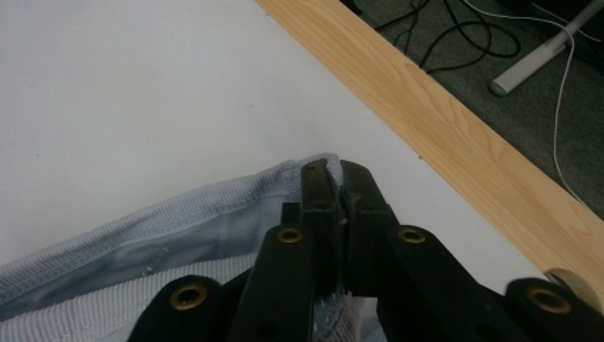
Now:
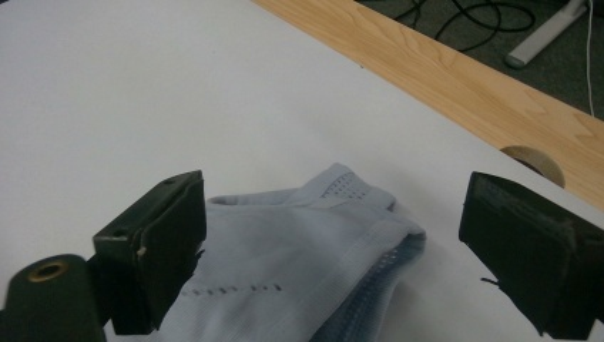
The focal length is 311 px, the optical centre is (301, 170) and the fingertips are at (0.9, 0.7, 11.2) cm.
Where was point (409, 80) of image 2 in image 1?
[458, 171]
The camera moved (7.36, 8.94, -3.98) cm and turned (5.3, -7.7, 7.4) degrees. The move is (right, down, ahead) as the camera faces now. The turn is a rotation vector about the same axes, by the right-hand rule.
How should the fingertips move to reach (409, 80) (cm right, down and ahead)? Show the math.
Same point in image 1: (458, 171)
Lens distortion: small
With the camera's turn undone = (458, 171) rotated by (-5.3, 7.7, -7.4) degrees = (515, 176)
Shift in x = 515 - 409 = 106 px
Pixels from centre = 515 - 301 = 214 px
Depth = (focal length · move right - pixels from centre · move ahead) / shift = (311 · 7.36 - 214 · (-3.98)) / 106 = (2288.96 - (-851.72)) / 106 = 3140.68 / 106 = 29.6 cm
Right of the camera = (x - centre x) · depth / focal length = (409 - 301) · 29.6 / 311 = 10.3 cm
Down from the camera = (y - centre y) · depth / focal length = (80 - 170) · 29.6 / 311 = -8.6 cm
From the fingertips = (right, down, depth) - fingertips = (10.3, -8.6, 29.6) - (0.9, 0.7, 11.2) = (9.4, -9.3, 18.4) cm
Between the fingers? no
